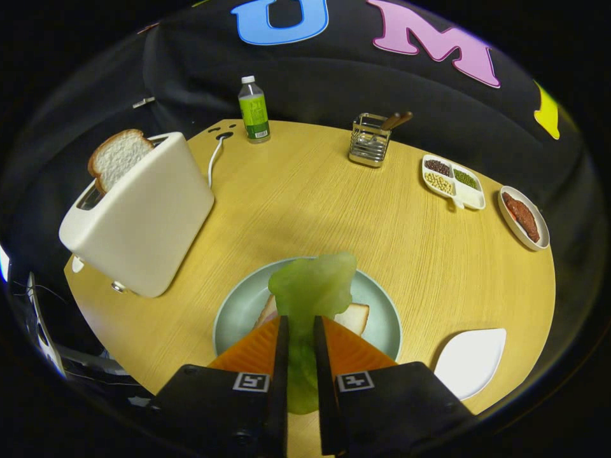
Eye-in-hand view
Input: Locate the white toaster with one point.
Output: (x=146, y=213)
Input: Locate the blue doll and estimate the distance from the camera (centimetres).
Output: This image doesn't seem to have a blue doll in it.
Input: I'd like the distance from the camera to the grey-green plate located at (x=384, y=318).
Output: Approx. 19.8 cm
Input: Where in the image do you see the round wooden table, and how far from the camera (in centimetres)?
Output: (x=298, y=203), 34.3 cm
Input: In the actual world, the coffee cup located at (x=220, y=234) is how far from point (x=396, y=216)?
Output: I'd need a view that shows the coffee cup, and this one doesn't.
